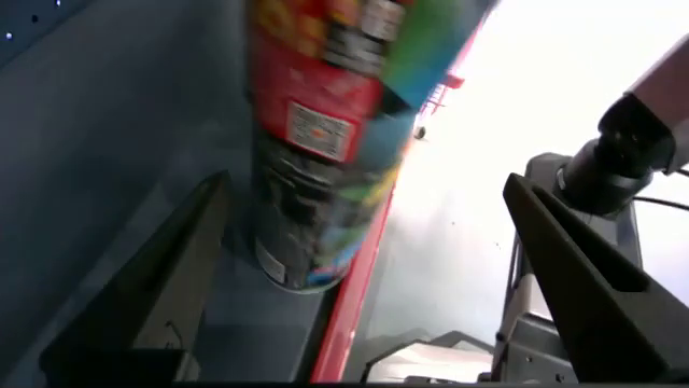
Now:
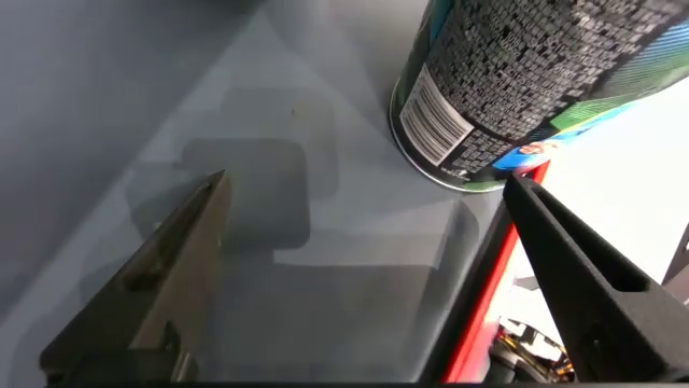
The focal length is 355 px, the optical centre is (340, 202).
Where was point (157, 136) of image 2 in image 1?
[83, 279]
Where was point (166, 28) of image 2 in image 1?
[88, 201]
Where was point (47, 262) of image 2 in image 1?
out of view
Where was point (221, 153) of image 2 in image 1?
hidden
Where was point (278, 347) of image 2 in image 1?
out of view
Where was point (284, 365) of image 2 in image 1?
out of view
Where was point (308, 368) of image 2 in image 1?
out of view
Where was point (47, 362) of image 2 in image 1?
on the gripper
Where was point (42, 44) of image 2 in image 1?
out of view
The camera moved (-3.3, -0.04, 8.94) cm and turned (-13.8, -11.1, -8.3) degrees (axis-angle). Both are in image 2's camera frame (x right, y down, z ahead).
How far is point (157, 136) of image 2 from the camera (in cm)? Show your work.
Match in image 1: (83, 279)
Lens distortion: small
With the camera's turn undone = (83, 279) rotated by (13.8, 11.1, 8.3) degrees = (176, 160)
Disparity in y = 160 − 136 = 24 px
Pixels from centre = 160 − 202 = -42 px
Depth = (focal length × move down − pixels from centre × move ahead) ÷ disparity = (355 × (-0.04) − (-42) × 8.94) ÷ 24 = (-14.2 − (-375.48)) ÷ 24 = 361.28 ÷ 24 = 15.1 cm
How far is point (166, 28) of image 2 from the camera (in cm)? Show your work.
Match in image 1: (88, 201)
Lens distortion: small
With the camera's turn undone = (88, 201) rotated by (13.8, 11.1, 8.3) degrees = (181, 89)
Disparity in y = 89 − 28 = 61 px
Pixels from centre = 89 − 202 = -113 px
Depth = (focal length × move down − pixels from centre × move ahead) ÷ disparity = (355 × (-0.04) − (-113) × 8.94) ÷ 61 = (-14.2 − (-1010.22)) ÷ 61 = 996.02 ÷ 61 = 16.3 cm
